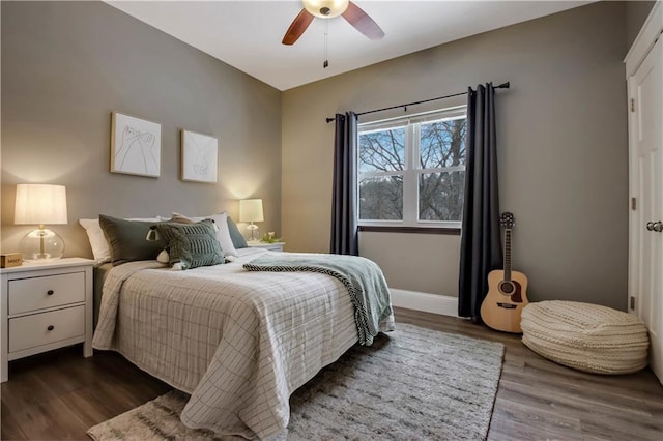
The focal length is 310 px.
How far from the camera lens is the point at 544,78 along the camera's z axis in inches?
108

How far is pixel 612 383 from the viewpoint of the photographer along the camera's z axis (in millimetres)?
1817

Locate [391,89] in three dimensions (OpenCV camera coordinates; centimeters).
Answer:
(68, -151, 353)

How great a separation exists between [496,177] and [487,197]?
0.69ft

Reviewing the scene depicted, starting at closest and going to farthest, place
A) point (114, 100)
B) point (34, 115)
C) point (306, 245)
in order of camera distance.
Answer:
1. point (34, 115)
2. point (114, 100)
3. point (306, 245)

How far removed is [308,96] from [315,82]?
0.67ft

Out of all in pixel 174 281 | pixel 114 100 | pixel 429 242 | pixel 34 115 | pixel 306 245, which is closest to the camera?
pixel 174 281

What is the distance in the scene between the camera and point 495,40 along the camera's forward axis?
9.68ft

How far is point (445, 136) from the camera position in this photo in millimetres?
3279

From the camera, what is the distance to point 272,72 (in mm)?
3820

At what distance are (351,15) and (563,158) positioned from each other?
2127 millimetres

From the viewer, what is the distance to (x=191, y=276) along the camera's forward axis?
67.6 inches

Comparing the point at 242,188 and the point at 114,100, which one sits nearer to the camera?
the point at 114,100

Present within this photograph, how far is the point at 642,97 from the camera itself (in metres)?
2.13

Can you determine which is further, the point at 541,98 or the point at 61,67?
the point at 541,98

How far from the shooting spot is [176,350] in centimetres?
157

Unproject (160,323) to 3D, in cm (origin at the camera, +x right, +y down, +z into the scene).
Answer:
(-92, 55, 165)

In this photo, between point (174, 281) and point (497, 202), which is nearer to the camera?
point (174, 281)

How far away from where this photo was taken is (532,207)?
2775 mm

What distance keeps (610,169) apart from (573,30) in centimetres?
123

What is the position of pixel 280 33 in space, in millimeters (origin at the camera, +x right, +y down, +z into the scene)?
(-498, -1816, 2982)

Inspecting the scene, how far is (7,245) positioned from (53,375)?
95cm

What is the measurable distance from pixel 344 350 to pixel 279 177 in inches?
116
